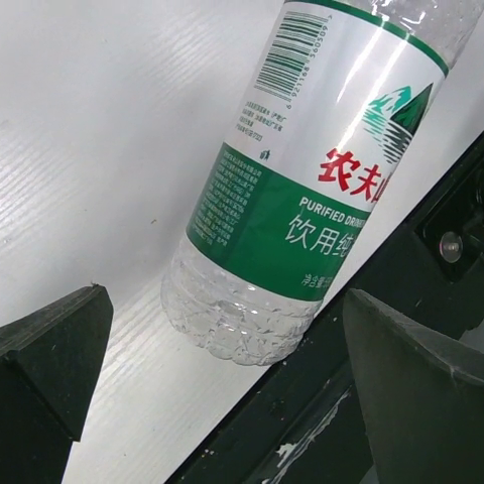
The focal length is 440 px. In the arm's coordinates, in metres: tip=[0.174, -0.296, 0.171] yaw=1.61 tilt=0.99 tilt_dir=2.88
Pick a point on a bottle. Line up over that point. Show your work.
Bottle: pixel (359, 54)
Going straight down, the gripper lands at: (217, 294)
Offset right in the image ≈ 0.029 m
Offset up in the image ≈ 0.075 m
Image right, in the arm's axes = (cos(yaw), sin(yaw)) = (cos(1.61), sin(1.61)) = (-0.039, 0.999)
Image up, in the arm's axes = (-sin(yaw), cos(yaw)) = (-0.999, -0.039)
Move = offset right × image right + offset up × image up = 0.029 × (-0.039, 0.999) + 0.075 × (-0.999, -0.039) = (-0.076, 0.026) m
Target = tip + move = (0.174, -0.296) + (-0.076, 0.026) = (0.098, -0.270) m
Length of the move = √((-0.076)² + 0.026²) = 0.080 m
Lined up before moving (within 0.02 m)? 0.080 ≥ 0.02, so no
